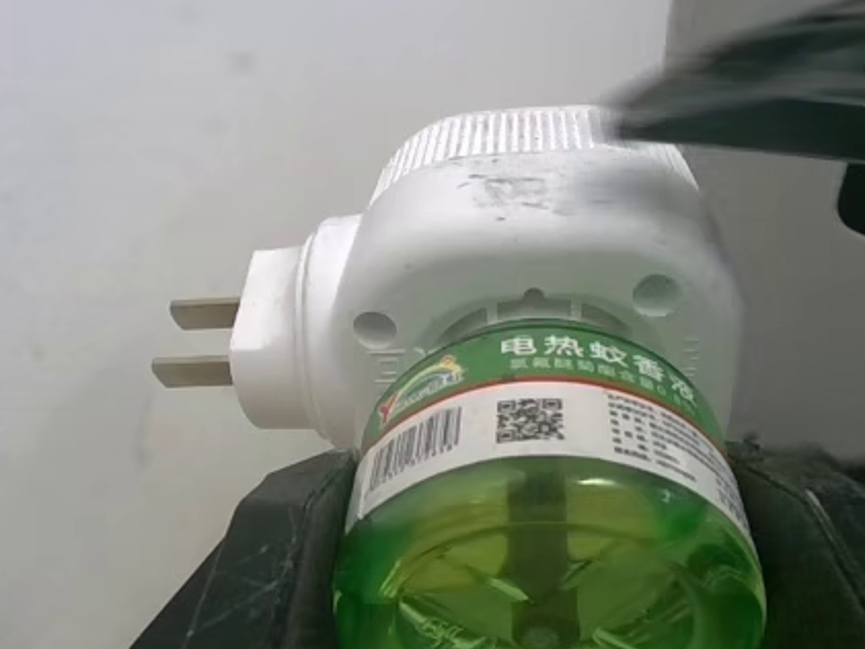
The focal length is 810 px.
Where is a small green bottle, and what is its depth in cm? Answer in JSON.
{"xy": [547, 571], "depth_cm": 7.4}
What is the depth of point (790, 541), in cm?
7.4
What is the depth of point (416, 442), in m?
0.078
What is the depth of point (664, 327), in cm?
9.5
